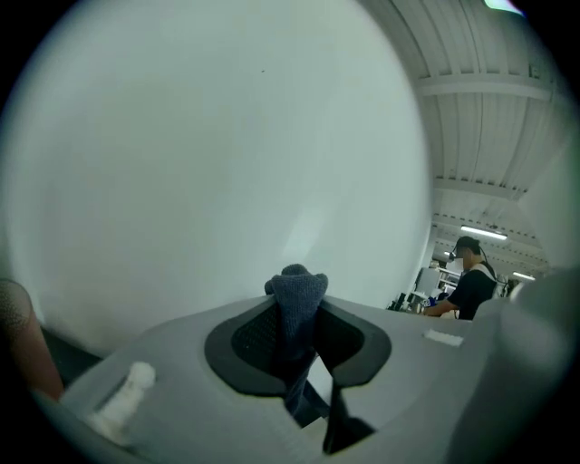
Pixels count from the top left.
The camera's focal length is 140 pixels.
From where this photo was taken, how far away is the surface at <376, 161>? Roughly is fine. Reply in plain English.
About 26 centimetres.
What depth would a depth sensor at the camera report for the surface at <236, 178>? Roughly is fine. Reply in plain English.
Its depth is about 12 centimetres.
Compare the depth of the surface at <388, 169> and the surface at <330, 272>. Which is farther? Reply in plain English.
Looks like the surface at <388, 169>.
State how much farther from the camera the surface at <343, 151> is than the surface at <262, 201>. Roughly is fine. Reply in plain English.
The surface at <343, 151> is 6 centimetres farther back.
